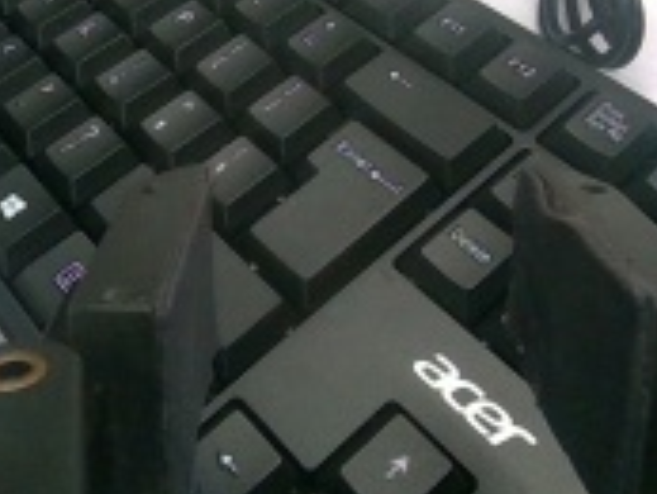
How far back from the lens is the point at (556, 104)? 17.3 cm.
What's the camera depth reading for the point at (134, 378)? 7.3 cm.
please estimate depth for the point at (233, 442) 13.8 cm.
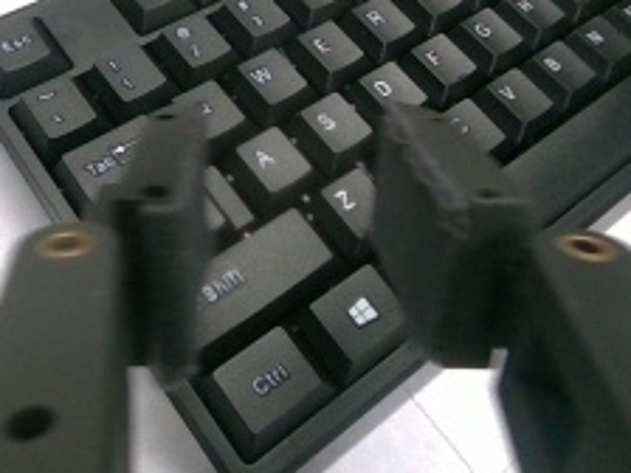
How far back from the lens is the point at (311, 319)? 12.5 cm.
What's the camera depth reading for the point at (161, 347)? 8.1 cm.
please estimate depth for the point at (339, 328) 12.5 cm.
